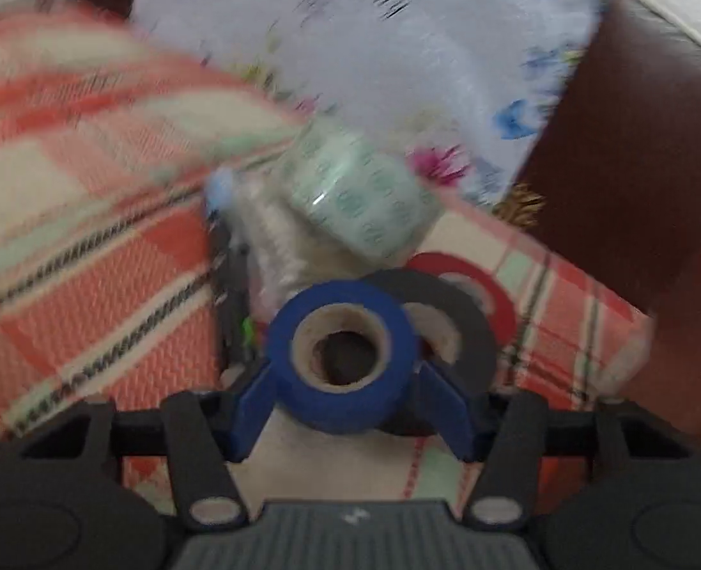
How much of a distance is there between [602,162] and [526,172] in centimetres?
6.9

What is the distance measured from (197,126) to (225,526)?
0.30m

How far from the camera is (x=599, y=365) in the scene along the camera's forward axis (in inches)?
10.65

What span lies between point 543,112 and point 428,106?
3.99 inches

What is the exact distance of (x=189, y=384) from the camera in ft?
0.52

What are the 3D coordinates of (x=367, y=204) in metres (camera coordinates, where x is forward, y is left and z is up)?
(0.212, -0.007, 0.036)

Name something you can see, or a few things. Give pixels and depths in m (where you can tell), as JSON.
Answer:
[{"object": "red roll", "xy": [478, 295]}, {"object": "black roll", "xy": [462, 324], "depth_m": 0.206}, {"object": "blue tape", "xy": [342, 356]}]

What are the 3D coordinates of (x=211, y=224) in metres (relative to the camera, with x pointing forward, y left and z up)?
(0.220, 0.067, 0.028)

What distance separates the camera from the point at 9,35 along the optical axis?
0.32 meters

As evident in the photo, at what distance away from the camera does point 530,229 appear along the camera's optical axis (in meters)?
0.41

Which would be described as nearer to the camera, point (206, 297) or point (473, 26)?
point (206, 297)

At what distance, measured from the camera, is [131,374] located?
0.15 meters

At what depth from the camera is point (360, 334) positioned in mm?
149

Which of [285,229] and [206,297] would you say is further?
[285,229]

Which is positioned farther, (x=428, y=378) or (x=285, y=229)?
(x=285, y=229)

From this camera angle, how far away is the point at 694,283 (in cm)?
17.4

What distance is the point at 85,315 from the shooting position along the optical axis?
0.519 feet

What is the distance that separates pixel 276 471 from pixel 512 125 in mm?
341
